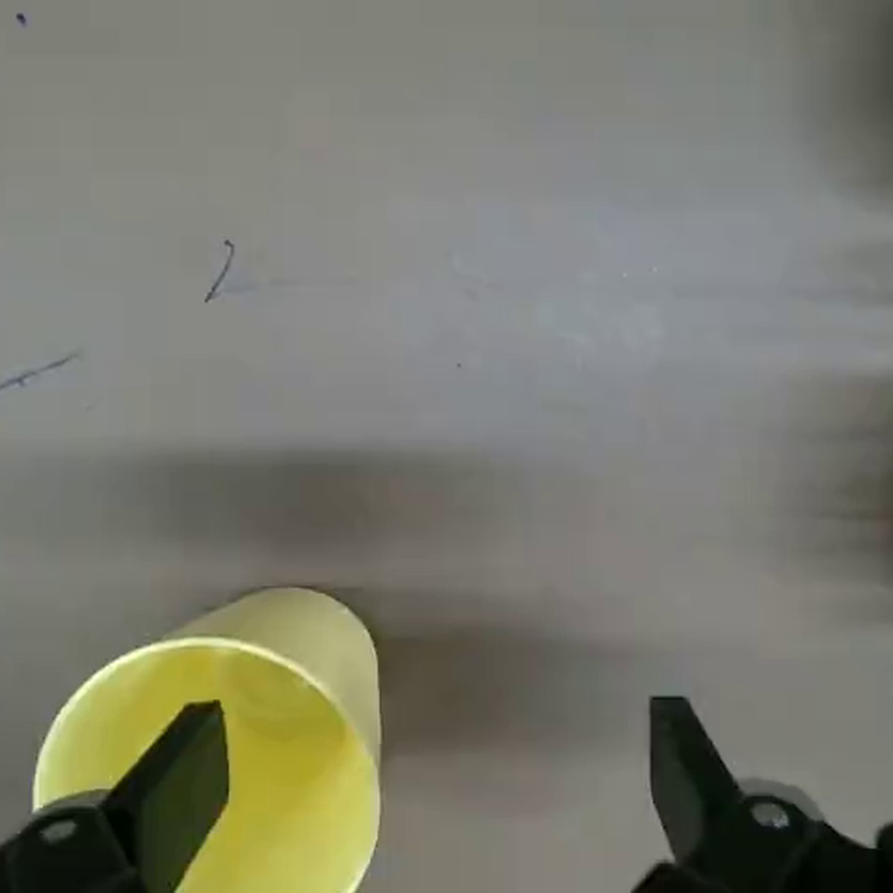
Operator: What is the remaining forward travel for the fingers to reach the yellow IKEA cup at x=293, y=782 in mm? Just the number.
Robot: 53
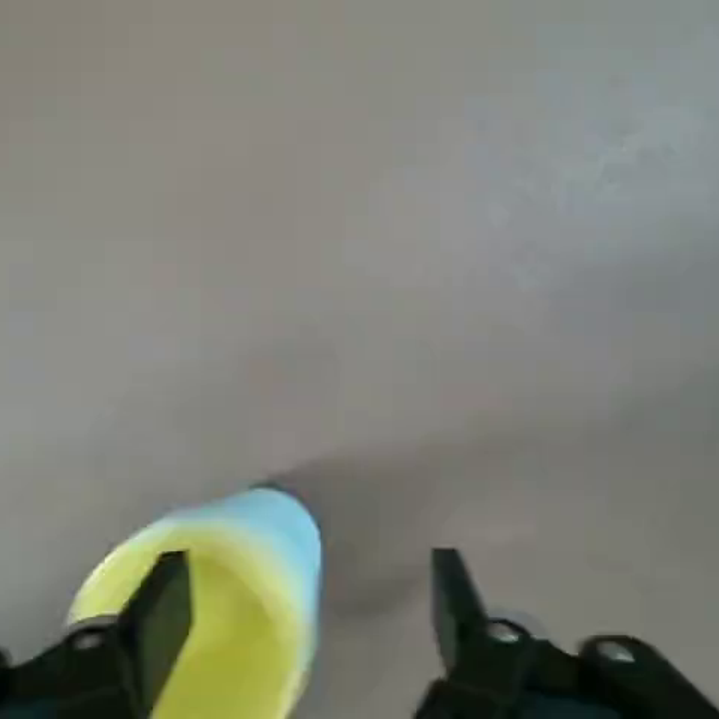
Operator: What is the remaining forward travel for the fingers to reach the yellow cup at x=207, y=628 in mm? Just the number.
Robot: 13
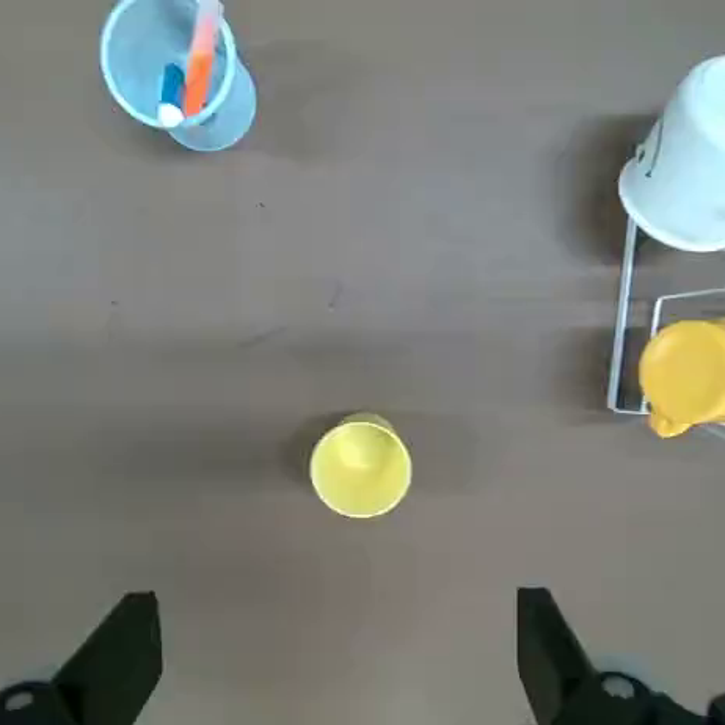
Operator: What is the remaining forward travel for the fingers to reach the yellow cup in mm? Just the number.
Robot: 322
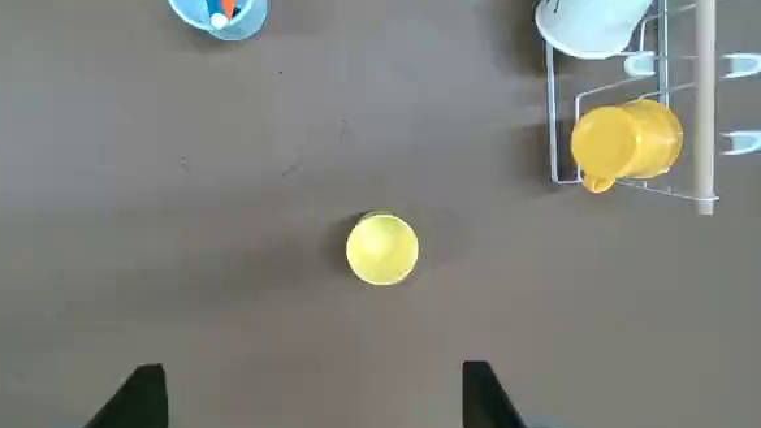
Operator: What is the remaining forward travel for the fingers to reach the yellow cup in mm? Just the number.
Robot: 384
